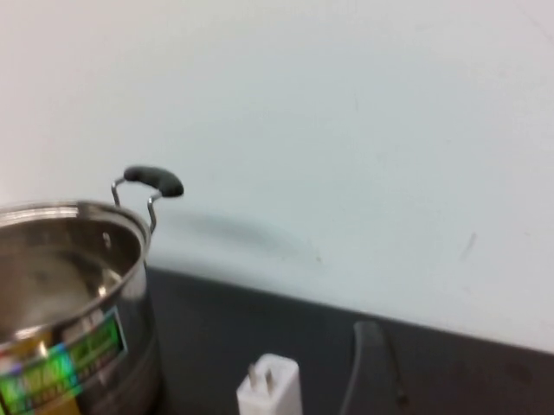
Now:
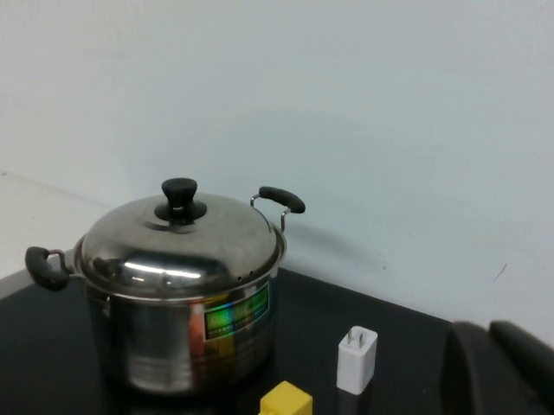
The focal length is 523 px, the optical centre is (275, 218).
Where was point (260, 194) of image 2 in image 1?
[125, 177]
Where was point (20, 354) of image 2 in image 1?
out of view
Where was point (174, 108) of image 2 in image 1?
[20, 83]
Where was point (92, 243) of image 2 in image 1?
out of view
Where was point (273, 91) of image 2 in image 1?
[133, 38]
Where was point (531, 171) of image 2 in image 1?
[481, 100]
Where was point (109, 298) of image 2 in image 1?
out of view
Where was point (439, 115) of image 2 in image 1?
[347, 37]
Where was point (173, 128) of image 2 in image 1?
[24, 110]
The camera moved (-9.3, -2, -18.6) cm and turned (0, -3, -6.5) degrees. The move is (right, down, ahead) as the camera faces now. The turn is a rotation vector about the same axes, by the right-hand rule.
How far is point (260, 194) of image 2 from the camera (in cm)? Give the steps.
In image 1: (125, 177)
Lens distortion: small
With the camera's turn undone = (125, 177) rotated by (0, 3, 6.5) degrees = (160, 163)
Parallax in x = 160 - 260 = -100 px
Pixels from centre = 160 - 275 = -115 px
Depth = (focal length * move right - pixels from centre * move ahead) / parallax = (523 * (-9.3) - (-115) * (-18.6)) / (-100) = (-4863.9 - 2139) / (-100) = -7002.9 / (-100) = 70.0 cm
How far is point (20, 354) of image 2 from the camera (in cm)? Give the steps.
In image 1: out of view, so can't triangulate
Depth by eye: about 60.0 cm
